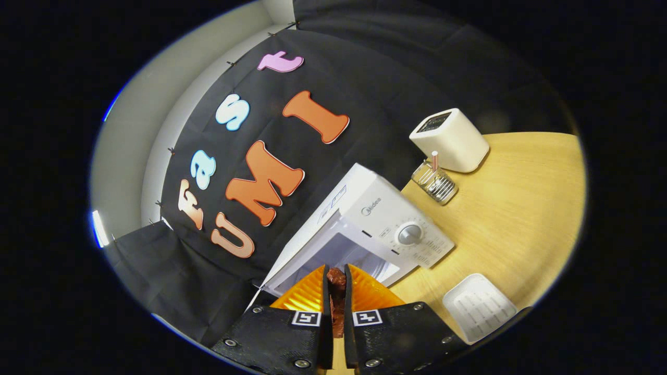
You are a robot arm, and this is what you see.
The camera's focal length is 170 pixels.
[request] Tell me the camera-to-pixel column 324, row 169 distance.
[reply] approximately 69.3 cm
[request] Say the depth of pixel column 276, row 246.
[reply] approximately 81.3 cm
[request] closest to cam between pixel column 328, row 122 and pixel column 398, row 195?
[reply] pixel column 398, row 195
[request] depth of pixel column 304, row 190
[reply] approximately 71.8 cm
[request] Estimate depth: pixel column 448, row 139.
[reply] approximately 30.3 cm
